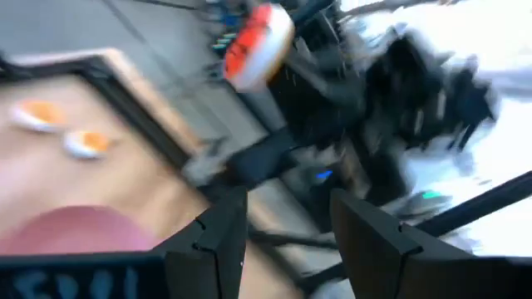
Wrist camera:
[request] What forward distance along the gripper's pointing direction separates the fingertips from the pink plate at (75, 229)? [centimetres] Return JSON.
[reply] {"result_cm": 18.9}
[request] For the fingers to point straight at the pink plate, how much horizontal and vertical travel is needed? [centimetres] Return JSON. Count right and down as positive.
[reply] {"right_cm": -25.8, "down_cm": 15.5}
